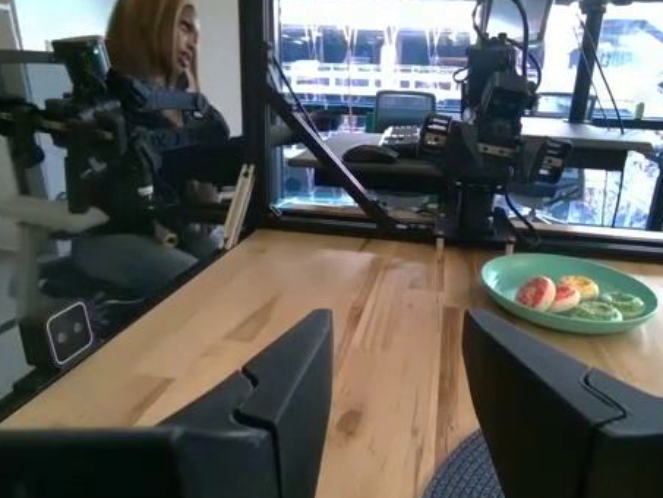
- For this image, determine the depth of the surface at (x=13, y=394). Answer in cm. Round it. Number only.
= 39
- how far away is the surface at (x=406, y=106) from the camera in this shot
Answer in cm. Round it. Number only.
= 304
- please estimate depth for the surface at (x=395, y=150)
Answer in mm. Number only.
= 1128
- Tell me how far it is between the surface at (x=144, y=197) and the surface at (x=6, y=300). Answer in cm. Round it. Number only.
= 216
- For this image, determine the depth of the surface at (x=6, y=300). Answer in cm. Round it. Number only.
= 255
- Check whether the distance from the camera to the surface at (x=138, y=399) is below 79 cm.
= yes
